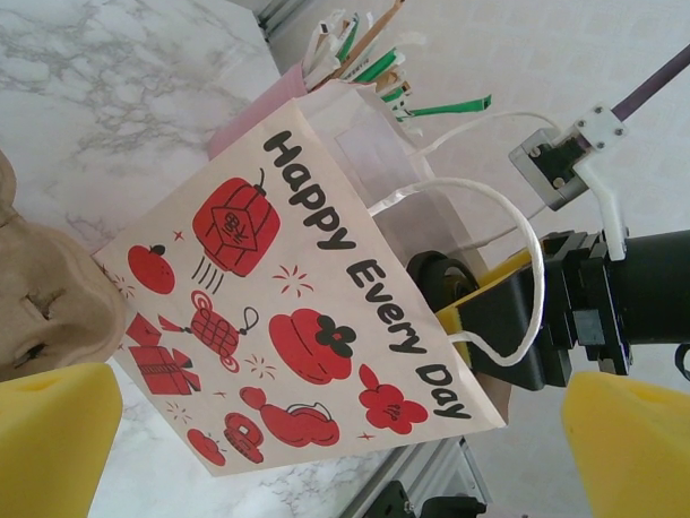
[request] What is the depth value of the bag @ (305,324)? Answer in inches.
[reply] The depth is 10.2 inches.
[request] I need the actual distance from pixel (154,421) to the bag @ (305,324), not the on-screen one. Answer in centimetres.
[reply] Just about 19.6 centimetres.
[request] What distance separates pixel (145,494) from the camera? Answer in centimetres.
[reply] Roughly 33.6 centimetres.
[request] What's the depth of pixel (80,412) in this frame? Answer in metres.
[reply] About 0.082 metres from the camera.
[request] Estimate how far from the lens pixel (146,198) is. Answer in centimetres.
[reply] 43.4 centimetres.
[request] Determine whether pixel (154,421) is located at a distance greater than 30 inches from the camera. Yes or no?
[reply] No.
